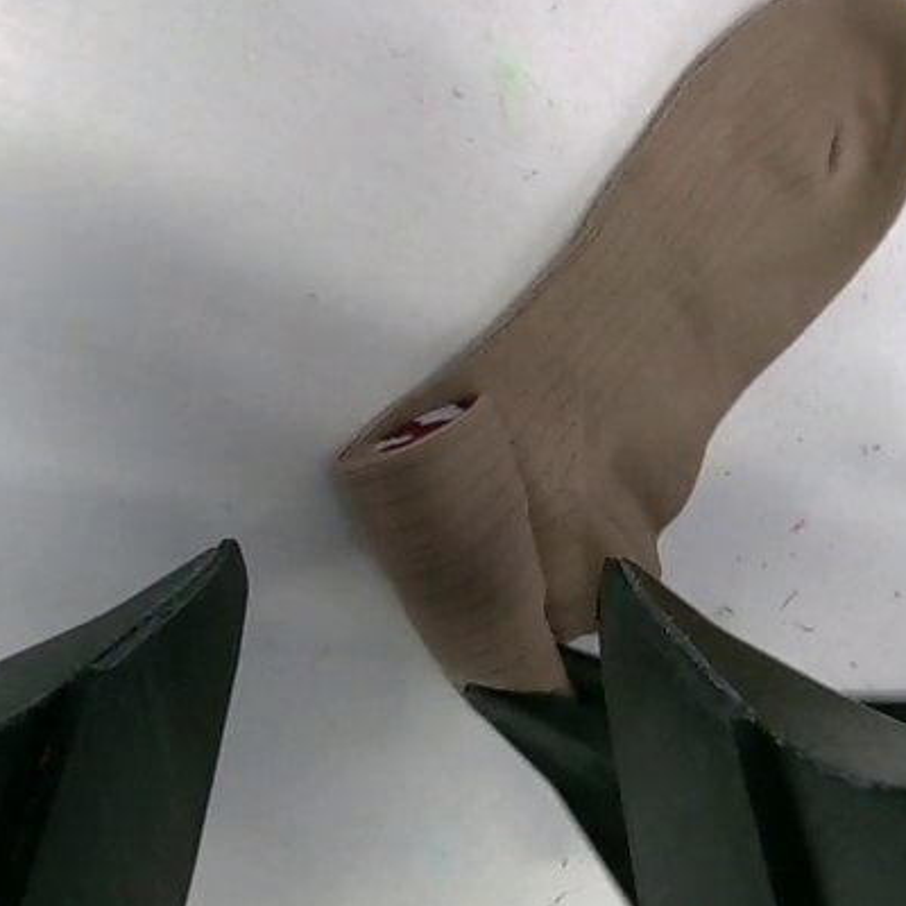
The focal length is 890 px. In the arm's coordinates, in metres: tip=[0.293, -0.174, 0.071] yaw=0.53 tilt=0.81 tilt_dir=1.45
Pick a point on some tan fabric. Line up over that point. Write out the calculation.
Tan fabric: pixel (773, 166)
Spot straight below the gripper: (285, 483)
Error right in the image ≈ 0.142 m
Error up in the image ≈ 0.074 m
Image right, in the arm's axes = (cos(yaw), sin(yaw)) = (cos(0.53), sin(0.53)) = (0.863, 0.506)
Image up, in the arm's axes = (-sin(yaw), cos(yaw)) = (-0.506, 0.863)
Move = error right · image right + error up · image up = 0.142 · (0.863, 0.506) + 0.074 · (-0.506, 0.863) = (0.085, 0.136) m
New position = tip + move = (0.293, -0.174) + (0.085, 0.136) = (0.378, -0.038) m
Length of the move = √(0.085² + 0.136²) = 0.160 m
Lined up before moving (within 0.02 m)? 0.160 ≥ 0.02, so no
